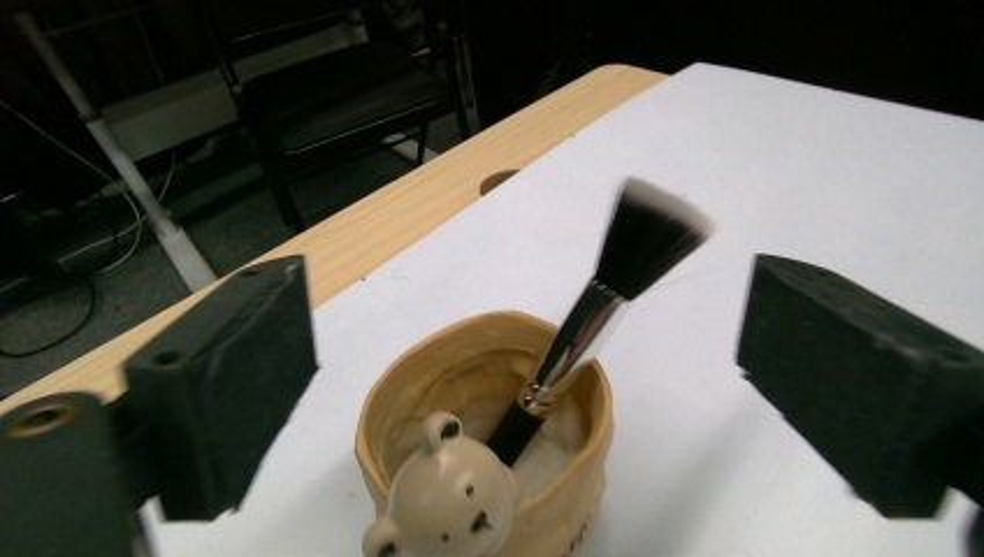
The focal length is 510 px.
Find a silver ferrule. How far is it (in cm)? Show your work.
Pixel: (579, 342)
Edge pixels: (552, 341), (586, 361)
Size in pixels = √((586 − 552)² + (361 − 341)²) = 39 px
Actual size ≈ 1.2 cm
Distance = focal length × actual size ÷ size in pixels = 510 × 1.2 ÷ 39 = 15.7 cm
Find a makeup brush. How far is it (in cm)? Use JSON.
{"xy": [657, 228], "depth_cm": 13.6}
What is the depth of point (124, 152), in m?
1.247
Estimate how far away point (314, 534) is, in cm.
20.2
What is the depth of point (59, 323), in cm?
127.5
